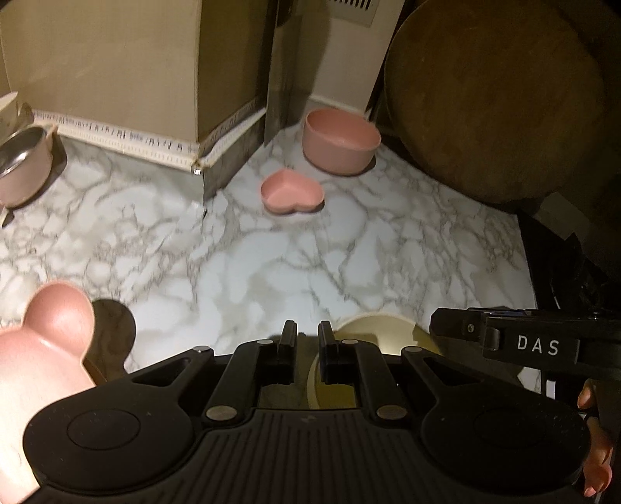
[request] What's the range from the camera to point x=312, y=275? Tell me briefly.
[reply] 29.8 cm or so.
[request] Which is closer to the camera if you compare point x=145, y=358 and point x=498, y=98? Tell me briefly.
[reply] Point x=145, y=358 sits closer.
[request] Is the camera more than 20 cm away from point x=401, y=203? (Y/N)
[reply] Y
[request] What's the distance to point x=292, y=232 from the camera position? Tell me briefly.
[reply] 32.3 cm from the camera.
[request] What's the depth of point x=533, y=109 in this frame? Tell me briefly.
[reply] Looks like 28.3 cm.
[request] Camera-to-point x=384, y=51 range? Tell me briefly.
[reply] I'd say 33.0 cm.
[request] For the log: distance between point x=145, y=358 and point x=384, y=51? Tell me briefly.
[reply] Roughly 47.3 cm.
